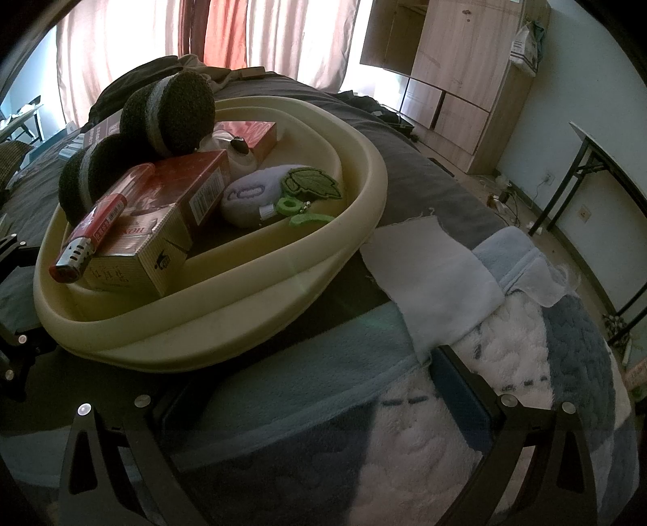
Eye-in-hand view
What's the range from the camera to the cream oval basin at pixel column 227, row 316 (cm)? 8.0 cm
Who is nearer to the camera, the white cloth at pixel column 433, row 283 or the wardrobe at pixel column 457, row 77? the white cloth
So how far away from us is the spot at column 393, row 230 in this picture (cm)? 16.1 cm
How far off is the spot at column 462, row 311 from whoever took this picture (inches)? 4.8 in
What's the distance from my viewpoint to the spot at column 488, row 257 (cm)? 15.1 cm
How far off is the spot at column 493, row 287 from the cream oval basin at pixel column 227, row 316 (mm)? 148 mm
